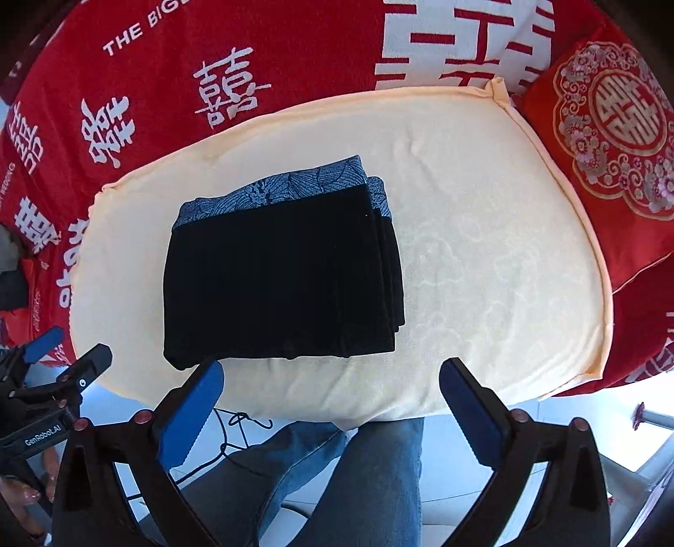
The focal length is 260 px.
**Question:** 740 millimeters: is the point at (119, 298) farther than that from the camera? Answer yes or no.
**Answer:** no

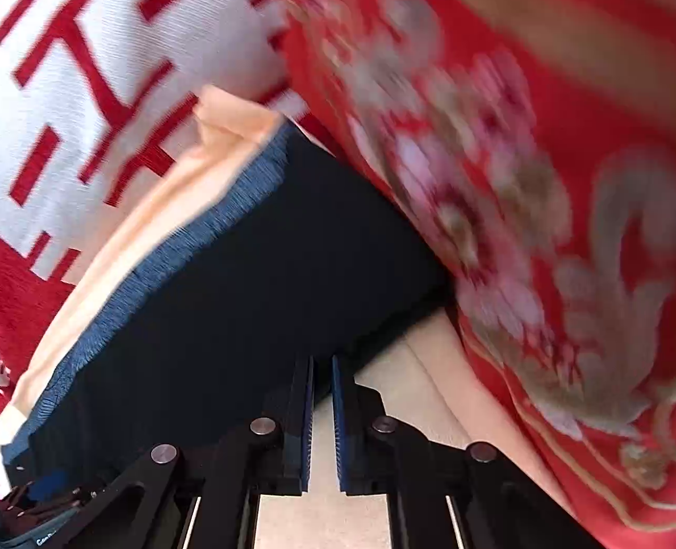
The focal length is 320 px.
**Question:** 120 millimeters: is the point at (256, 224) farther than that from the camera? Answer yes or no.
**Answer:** yes

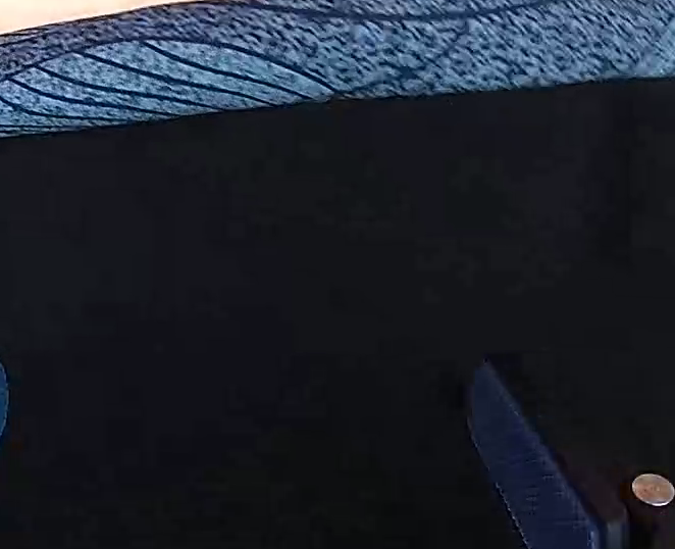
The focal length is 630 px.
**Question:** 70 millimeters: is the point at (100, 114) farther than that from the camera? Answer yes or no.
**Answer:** yes

